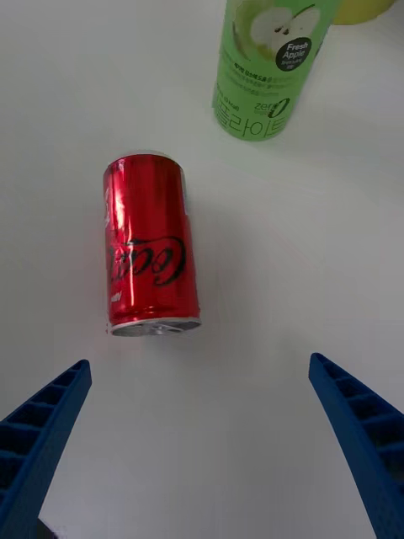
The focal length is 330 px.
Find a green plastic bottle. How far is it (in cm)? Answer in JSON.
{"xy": [264, 61], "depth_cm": 19.6}
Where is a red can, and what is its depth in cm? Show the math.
Location: (151, 270)
Opposite edges: (106, 246), (190, 240)
Apparent size = √((190 − 106)² + (246 − 240)²) = 84 px
True size ≈ 4.8 cm
Depth = focal length × true size ÷ apparent size = 330 × 4.8 ÷ 84 = 18.9 cm
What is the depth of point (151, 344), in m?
0.214
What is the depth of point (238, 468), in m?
0.196
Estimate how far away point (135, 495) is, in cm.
18.8
